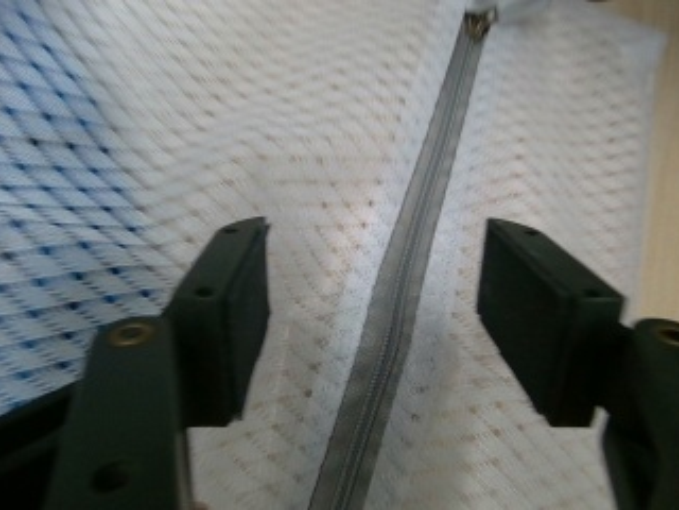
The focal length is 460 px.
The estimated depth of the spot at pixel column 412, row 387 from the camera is 4.3 inches.
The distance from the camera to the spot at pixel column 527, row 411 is 4.4 inches.
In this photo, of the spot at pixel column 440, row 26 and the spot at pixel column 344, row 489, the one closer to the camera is the spot at pixel column 344, row 489.
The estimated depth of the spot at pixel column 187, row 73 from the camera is 5.2 inches.
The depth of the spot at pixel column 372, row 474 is 4.3 inches.
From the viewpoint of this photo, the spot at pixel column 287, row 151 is 4.9 inches away.
